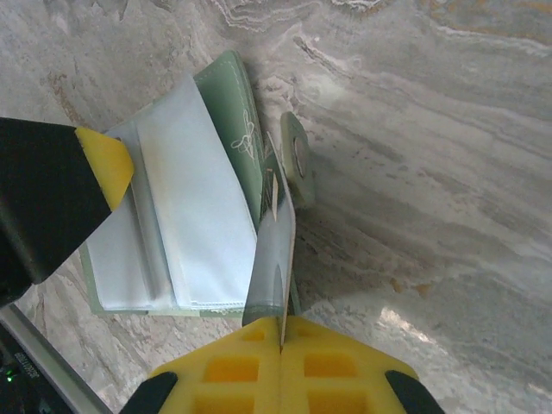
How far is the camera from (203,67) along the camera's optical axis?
0.143m

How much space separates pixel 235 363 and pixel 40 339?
32.9 cm

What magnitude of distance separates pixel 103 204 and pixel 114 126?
73 millimetres

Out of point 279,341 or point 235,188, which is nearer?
point 279,341

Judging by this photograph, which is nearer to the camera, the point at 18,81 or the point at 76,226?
the point at 76,226

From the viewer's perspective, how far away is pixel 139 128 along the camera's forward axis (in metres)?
0.156

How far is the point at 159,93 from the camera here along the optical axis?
6.34 inches

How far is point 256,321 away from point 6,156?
98 mm

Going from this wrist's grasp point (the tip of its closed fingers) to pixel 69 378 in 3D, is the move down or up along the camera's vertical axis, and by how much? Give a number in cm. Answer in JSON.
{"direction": "down", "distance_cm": 10.9}

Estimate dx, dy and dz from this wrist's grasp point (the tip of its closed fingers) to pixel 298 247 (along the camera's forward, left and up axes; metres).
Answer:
(0.032, -0.007, 0.021)

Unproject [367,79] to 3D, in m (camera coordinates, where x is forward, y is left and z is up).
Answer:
(0.102, -0.028, 0.039)

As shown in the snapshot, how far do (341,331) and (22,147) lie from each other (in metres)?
0.127

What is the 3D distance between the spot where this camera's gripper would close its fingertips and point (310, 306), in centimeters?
3.4

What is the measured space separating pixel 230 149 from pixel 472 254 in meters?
0.088

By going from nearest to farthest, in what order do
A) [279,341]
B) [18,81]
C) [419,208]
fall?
[279,341]
[419,208]
[18,81]

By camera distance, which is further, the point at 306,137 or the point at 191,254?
the point at 191,254

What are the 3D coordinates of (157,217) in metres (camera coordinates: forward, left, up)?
(0.160, 0.057, -0.005)

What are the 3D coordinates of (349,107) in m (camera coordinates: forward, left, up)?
(0.107, -0.023, 0.032)

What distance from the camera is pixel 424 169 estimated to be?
96mm

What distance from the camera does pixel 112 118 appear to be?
0.188 metres

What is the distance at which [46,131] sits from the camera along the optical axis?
120mm

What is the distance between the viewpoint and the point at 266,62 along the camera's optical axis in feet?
0.405

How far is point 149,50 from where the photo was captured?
16.2 centimetres

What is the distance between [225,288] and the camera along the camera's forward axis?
14.1 cm

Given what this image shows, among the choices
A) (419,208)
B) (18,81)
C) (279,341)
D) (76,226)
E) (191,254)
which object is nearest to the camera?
(279,341)

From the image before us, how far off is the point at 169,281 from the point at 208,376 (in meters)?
0.102

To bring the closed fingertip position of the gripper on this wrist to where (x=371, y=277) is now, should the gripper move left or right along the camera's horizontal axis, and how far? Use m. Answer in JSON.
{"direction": "right", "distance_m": 0.030}
